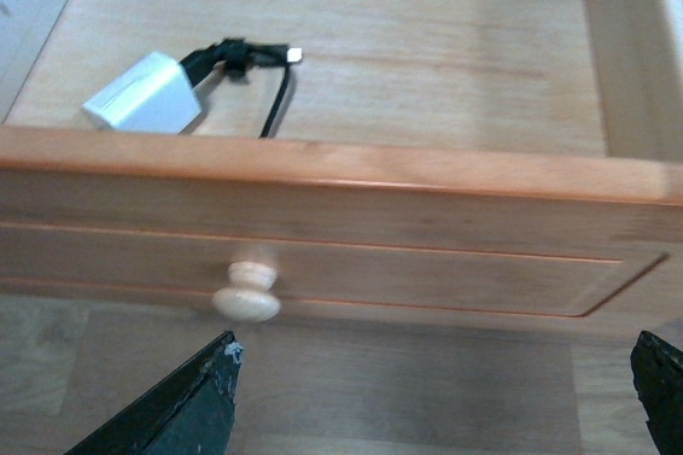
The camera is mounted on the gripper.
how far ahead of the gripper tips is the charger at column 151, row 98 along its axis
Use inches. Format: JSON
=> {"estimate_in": 6.4}
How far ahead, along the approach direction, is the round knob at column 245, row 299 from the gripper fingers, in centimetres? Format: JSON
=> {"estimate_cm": 7.0}
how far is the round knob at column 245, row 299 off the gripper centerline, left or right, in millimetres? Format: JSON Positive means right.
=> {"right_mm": -62}
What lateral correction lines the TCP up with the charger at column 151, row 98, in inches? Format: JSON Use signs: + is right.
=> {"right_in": -4.9}
